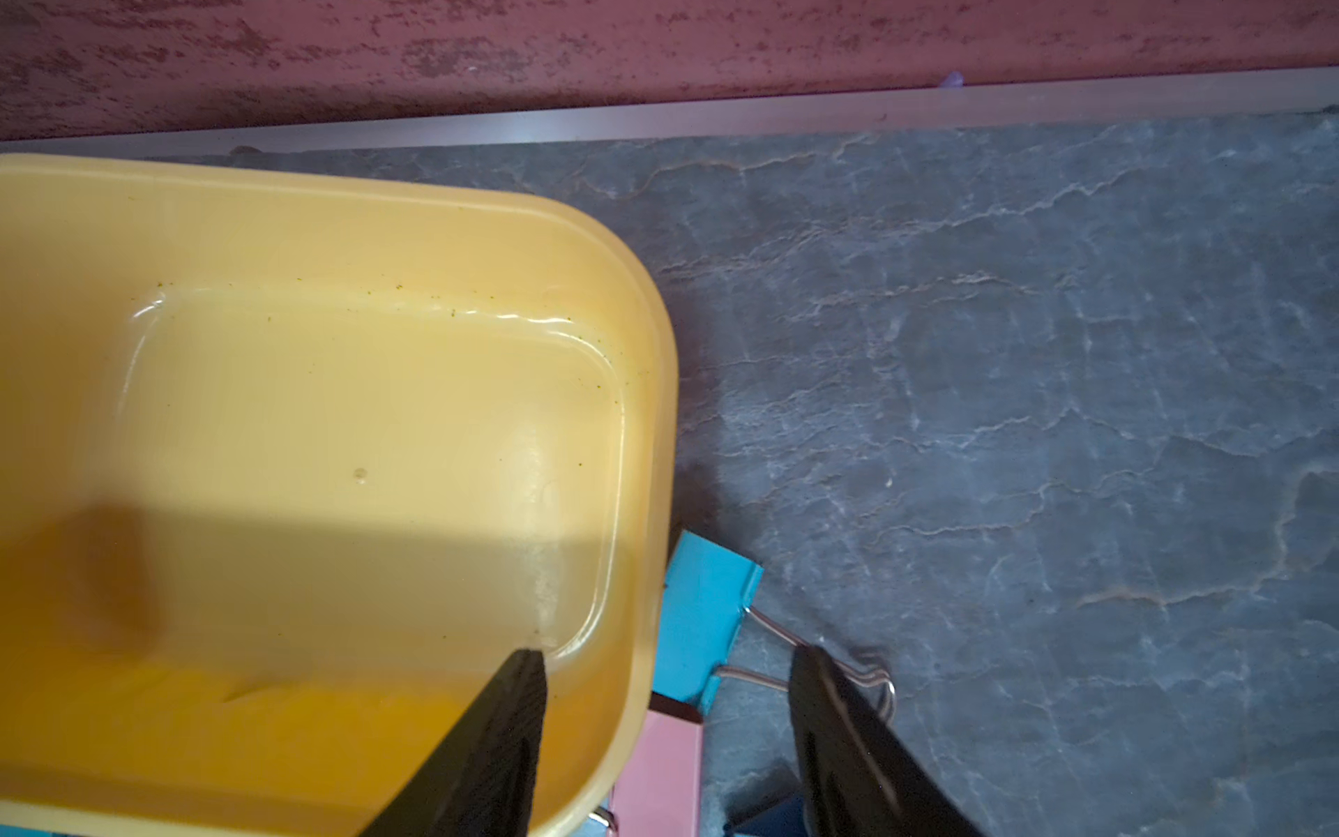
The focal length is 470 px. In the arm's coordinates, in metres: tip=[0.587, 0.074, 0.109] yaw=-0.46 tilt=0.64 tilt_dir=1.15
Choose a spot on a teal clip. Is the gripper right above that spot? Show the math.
Teal clip: pixel (708, 616)
Going straight down, the gripper lands at: (669, 605)
Gap right in the image ≈ 0.014 m
Gap up in the image ≈ -0.003 m
Image right, in the arm's axes = (cos(yaw), sin(yaw)) = (cos(-0.46), sin(-0.46)) = (0.896, -0.444)
Image up, in the arm's axes = (-sin(yaw), cos(yaw)) = (0.444, 0.896)
Move = gap right × image right + gap up × image up = 0.014 × (0.896, -0.444) + (-0.003) × (0.444, 0.896) = (0.011, -0.009) m
Target = tip + move = (0.587, 0.074) + (0.011, -0.009) = (0.598, 0.065) m
Distance to move = √(0.011² + (-0.009)²) = 0.014 m
Lined up (within 0.02 m)? 0.014 < 0.02, so yes
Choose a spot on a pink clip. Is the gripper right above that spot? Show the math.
Pink clip: pixel (664, 767)
Going straight down, the gripper lands at: (669, 605)
Gap right in the image ≈ -0.002 m
Gap up in the image ≈ -0.049 m
Image right, in the arm's axes = (cos(yaw), sin(yaw)) = (cos(-0.46), sin(-0.46)) = (0.896, -0.444)
Image up, in the arm's axes = (-sin(yaw), cos(yaw)) = (0.444, 0.896)
Move = gap right × image right + gap up × image up = -0.002 × (0.896, -0.444) + (-0.049) × (0.444, 0.896) = (-0.024, -0.043) m
Target = tip + move = (0.587, 0.074) + (-0.024, -0.043) = (0.563, 0.031) m
Distance to move = √((-0.024)² + (-0.043)²) = 0.049 m
Lined up (within 0.02 m)? 0.049 ≥ 0.02, so no
